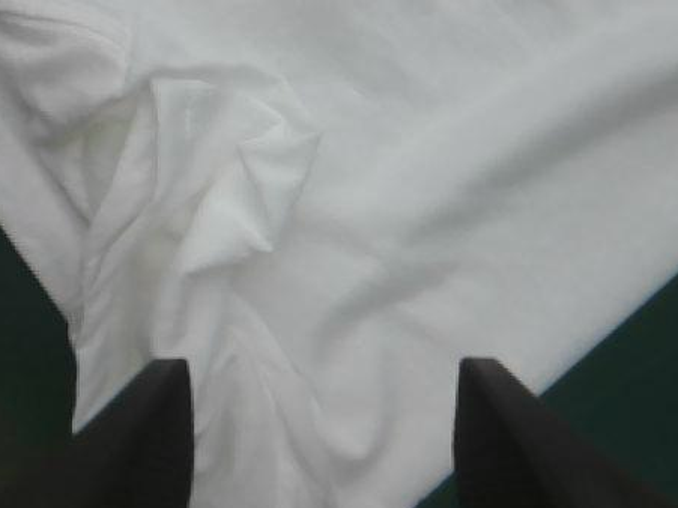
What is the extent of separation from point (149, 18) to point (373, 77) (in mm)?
76

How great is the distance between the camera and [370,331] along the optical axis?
263 mm

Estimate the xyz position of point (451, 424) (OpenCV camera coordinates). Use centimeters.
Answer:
(4.1, 6.2, 27.6)

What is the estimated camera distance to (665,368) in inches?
11.56

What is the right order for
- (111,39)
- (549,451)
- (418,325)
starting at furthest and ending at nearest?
(418,325)
(111,39)
(549,451)

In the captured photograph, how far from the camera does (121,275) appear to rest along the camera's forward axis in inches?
8.94

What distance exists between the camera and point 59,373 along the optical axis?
0.25m

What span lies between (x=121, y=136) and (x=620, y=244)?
0.18 meters

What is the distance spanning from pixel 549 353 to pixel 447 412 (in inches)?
1.74

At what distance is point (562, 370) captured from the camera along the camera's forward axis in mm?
283

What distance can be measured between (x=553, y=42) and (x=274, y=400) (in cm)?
15.9

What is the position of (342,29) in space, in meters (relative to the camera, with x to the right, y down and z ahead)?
(0.001, -0.076, 0.249)

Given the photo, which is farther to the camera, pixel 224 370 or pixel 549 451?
pixel 224 370

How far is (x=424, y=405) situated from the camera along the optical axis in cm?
27.3

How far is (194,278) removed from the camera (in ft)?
0.72

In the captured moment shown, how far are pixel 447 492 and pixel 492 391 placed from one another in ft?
0.62

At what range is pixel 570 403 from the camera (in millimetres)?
287

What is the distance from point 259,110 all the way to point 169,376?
0.14m

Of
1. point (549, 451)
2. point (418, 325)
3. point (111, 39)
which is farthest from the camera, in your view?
point (418, 325)

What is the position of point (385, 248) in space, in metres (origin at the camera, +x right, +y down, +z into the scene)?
(0.016, -0.002, 0.258)

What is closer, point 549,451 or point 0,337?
point 549,451

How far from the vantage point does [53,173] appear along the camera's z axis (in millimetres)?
232

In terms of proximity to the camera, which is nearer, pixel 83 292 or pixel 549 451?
pixel 549 451
